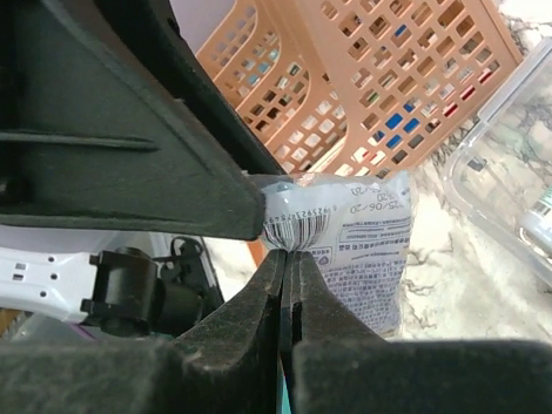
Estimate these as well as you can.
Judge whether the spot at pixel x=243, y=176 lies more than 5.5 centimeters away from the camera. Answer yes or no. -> yes
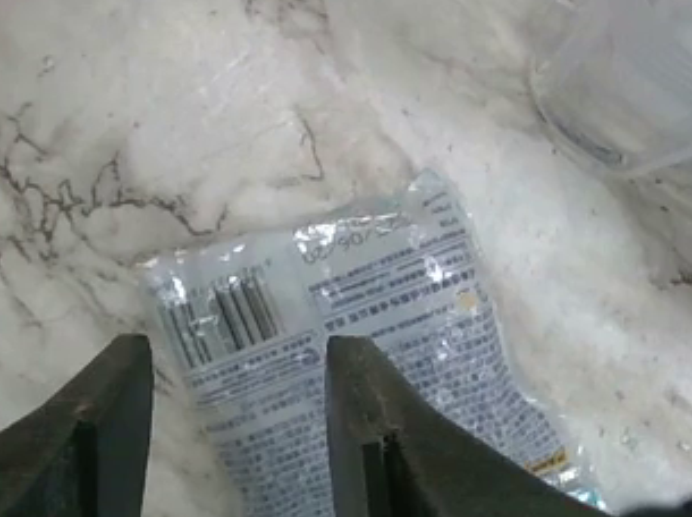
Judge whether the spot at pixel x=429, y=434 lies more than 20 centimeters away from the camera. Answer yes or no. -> no
